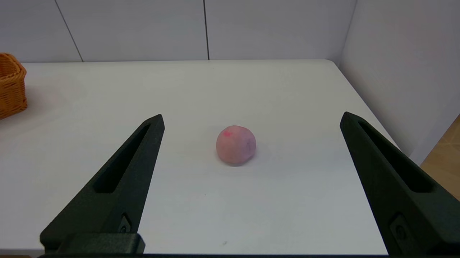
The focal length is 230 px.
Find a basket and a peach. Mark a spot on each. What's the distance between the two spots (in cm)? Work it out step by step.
Basket: at (10, 86), depth ≈ 43.5 cm
Peach: at (235, 145), depth ≈ 32.0 cm
Offset in the image plane ≈ 43.4 cm
Depth offset = 43.5 − 32.0 = 11.5 cm
Distance = √(offset in the image plane² + depth offset²) = √(43.4² + 11.5²) = 44.9 cm
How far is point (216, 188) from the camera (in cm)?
31.3
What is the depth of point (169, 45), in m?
0.654
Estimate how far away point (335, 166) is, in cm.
33.8
